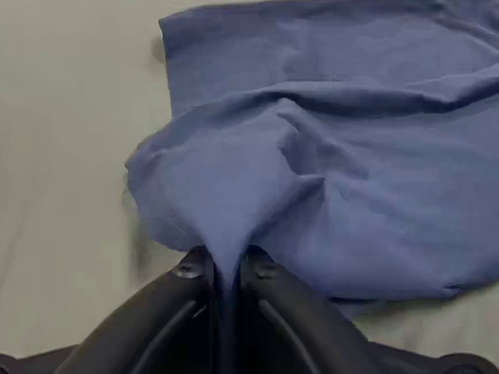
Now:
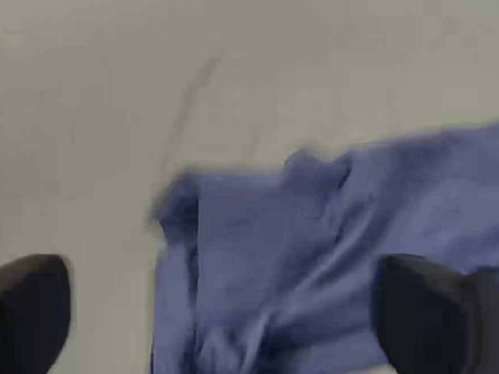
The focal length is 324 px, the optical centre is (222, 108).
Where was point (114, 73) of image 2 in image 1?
[54, 146]
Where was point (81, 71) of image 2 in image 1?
[15, 138]
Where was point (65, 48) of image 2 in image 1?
[5, 92]
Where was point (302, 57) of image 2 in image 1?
hidden
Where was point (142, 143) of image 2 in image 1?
[83, 292]
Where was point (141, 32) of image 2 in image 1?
[99, 65]
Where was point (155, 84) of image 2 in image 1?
[105, 172]
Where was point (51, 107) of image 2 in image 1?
out of view
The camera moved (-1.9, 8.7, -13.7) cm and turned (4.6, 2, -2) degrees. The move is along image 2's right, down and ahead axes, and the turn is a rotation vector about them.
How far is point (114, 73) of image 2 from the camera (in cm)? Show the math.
Same point in image 1: (54, 146)
Lens distortion: too large to triangulate
Estimated depth ~ 37.4 cm
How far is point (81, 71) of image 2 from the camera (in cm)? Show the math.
Same point in image 1: (15, 138)
Lens distortion: too large to triangulate
Estimated depth ~ 38.4 cm
